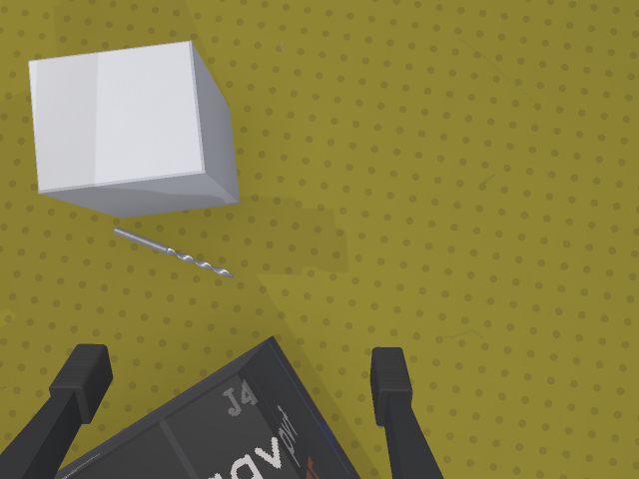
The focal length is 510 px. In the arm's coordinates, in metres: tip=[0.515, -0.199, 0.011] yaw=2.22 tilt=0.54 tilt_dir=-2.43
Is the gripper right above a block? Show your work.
Block: at (133, 131)
Spot straight below the gripper: (265, 339)
Gap right in the image ≈ -0.038 m
Gap up in the image ≈ 0.078 m
Image right, in the arm's axes = (cos(yaw), sin(yaw)) = (cos(2.22), sin(2.22)) = (-0.605, 0.797)
Image up, in the arm's axes = (-sin(yaw), cos(yaw)) = (-0.797, -0.605)
Move = gap right * image right + gap up * image up = -0.038 * (-0.605, 0.797) + 0.078 * (-0.797, -0.605) = (-0.039, -0.077) m
Goal = tip + move = (0.515, -0.199) + (-0.039, -0.077) = (0.476, -0.276) m
Distance to move = sqrt((-0.039)^2 + (-0.077)^2) = 0.086 m
Lined up (within 0.02 m)? 0.086 >= 0.02, so no
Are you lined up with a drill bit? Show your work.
Drill bit: at (169, 250)
Spot straight below the gripper: (265, 339)
Gap right in the image ≈ -0.046 m
Gap up in the image ≈ 0.041 m
Image right, in the arm's axes = (cos(yaw), sin(yaw)) = (cos(2.22), sin(2.22)) = (-0.605, 0.797)
Image up, in the arm's axes = (-sin(yaw), cos(yaw)) = (-0.797, -0.605)
Move = gap right * image right + gap up * image up = -0.046 * (-0.605, 0.797) + 0.041 * (-0.797, -0.605) = (-0.005, -0.061) m
Goal = tip + move = (0.515, -0.199) + (-0.005, -0.061) = (0.510, -0.260) m
Distance to move = sqrt((-0.005)^2 + (-0.061)^2) = 0.061 m
Lined up (within 0.02 m)? 0.061 >= 0.02, so no
